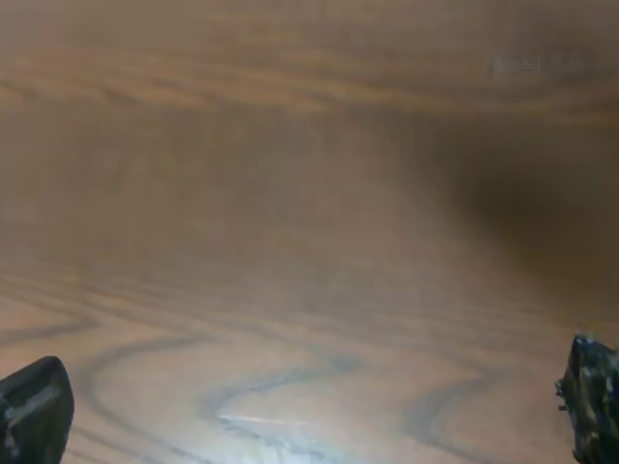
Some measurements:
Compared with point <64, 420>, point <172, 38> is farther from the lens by 13 inches.
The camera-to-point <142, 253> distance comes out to 15 inches.
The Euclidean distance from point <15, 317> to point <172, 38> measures 10 inches.
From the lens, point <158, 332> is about 14 inches away.
